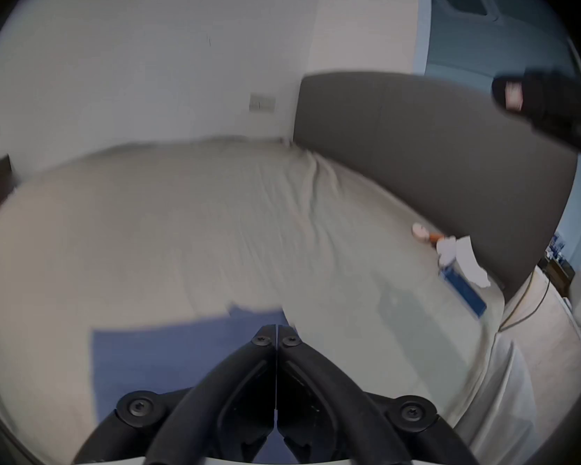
From the camera's point of view, is the surface at column 371, row 331 more than 20 in away?

no

Work out how far the surface at column 368, row 236 is from the camera's viewpoint. (in inches) Digits only.

17.5

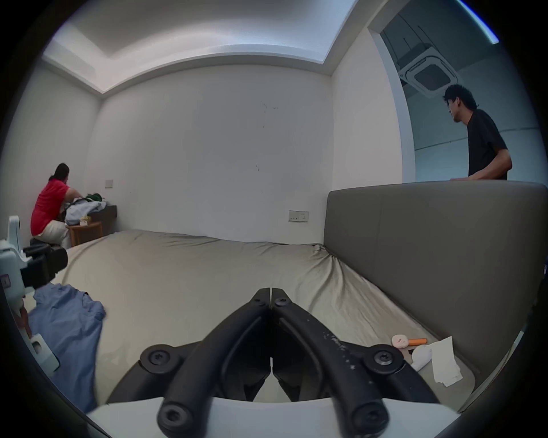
From the camera's point of view, is the surface at column 285, row 84 more than 96 in away?

no

Work out how far the surface at column 149, row 125 is from the camera's viewpoint. (in inches) Digits only.

46.8

